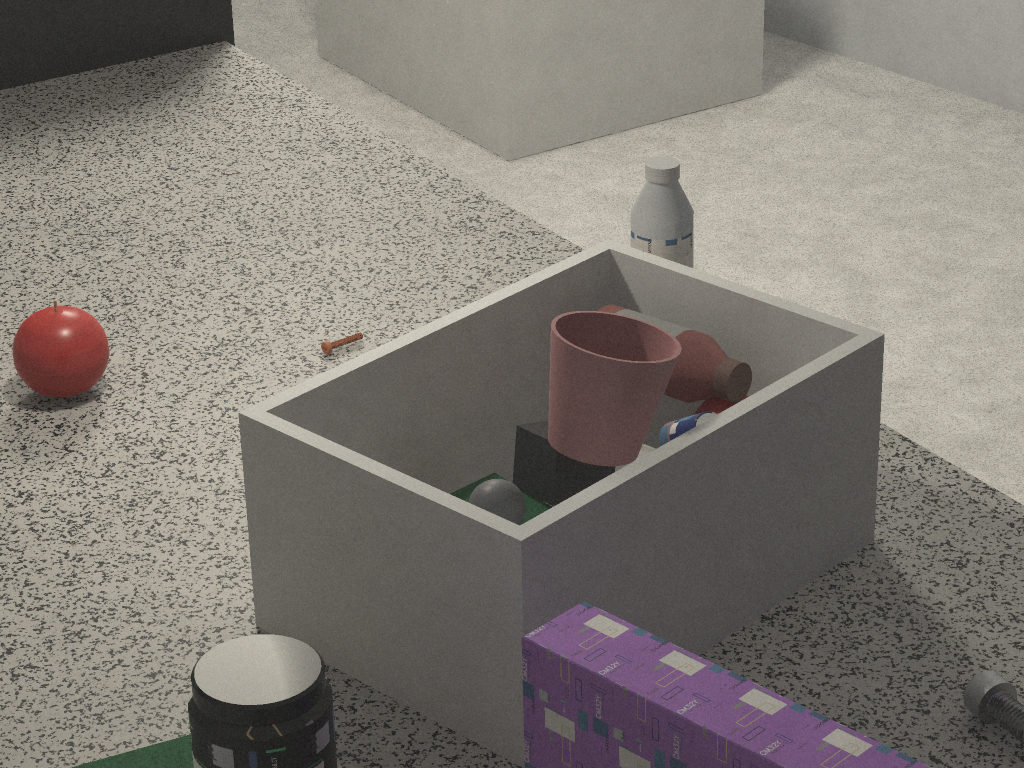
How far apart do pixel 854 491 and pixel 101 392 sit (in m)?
0.662

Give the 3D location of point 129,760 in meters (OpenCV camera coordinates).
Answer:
(-0.239, 0.236, 1.544)

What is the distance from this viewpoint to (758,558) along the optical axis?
171.5cm

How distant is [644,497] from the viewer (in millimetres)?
1590

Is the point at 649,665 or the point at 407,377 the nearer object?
the point at 649,665

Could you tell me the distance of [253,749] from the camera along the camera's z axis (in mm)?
1416

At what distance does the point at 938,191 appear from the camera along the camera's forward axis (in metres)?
4.292

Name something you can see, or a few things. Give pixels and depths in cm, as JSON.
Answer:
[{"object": "bolt", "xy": [338, 343], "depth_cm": 213.0}, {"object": "cup", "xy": [603, 388], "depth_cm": 164.8}]

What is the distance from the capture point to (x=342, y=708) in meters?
1.649

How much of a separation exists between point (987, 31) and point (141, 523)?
10.109 feet

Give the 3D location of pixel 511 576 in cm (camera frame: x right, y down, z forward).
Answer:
(0.0, 11.9, 152.4)

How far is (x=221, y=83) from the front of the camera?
2741 millimetres

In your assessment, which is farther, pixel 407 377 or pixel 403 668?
pixel 407 377

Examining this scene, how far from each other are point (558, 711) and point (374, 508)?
0.251m

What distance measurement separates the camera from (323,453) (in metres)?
1.615

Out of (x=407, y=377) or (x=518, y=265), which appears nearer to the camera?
(x=407, y=377)

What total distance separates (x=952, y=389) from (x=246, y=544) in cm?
197.3

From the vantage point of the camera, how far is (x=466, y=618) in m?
1.571
